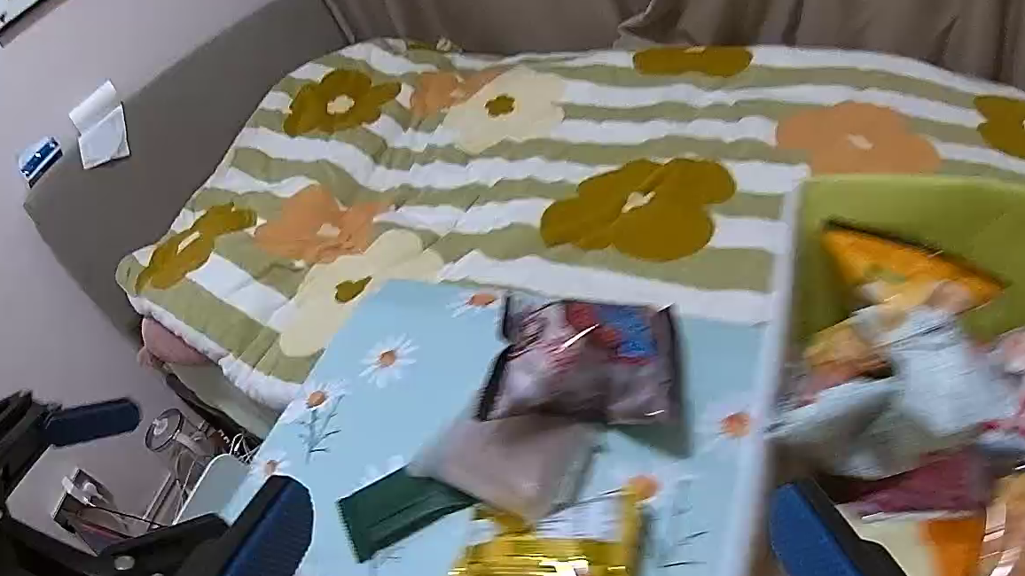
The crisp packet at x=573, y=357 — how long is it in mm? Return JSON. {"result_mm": 108}
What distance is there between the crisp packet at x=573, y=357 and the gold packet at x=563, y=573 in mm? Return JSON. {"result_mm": 120}
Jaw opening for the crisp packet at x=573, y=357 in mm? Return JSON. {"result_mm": 71}
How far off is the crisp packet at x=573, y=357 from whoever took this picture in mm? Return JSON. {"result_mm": 308}
